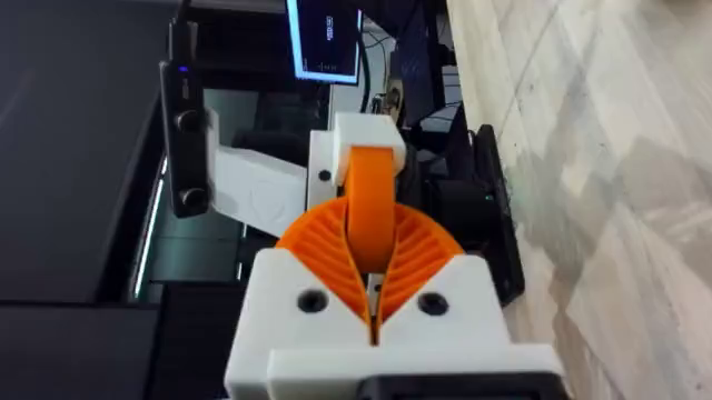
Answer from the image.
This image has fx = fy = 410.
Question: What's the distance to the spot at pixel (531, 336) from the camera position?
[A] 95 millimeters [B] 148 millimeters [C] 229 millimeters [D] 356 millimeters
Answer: D

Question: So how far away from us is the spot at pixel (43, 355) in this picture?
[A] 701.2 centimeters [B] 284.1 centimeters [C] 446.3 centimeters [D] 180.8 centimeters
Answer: D

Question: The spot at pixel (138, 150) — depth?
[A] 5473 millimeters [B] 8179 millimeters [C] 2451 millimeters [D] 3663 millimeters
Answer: C

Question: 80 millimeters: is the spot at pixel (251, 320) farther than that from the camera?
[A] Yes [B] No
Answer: A

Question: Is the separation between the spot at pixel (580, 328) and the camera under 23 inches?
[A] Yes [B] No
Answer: A

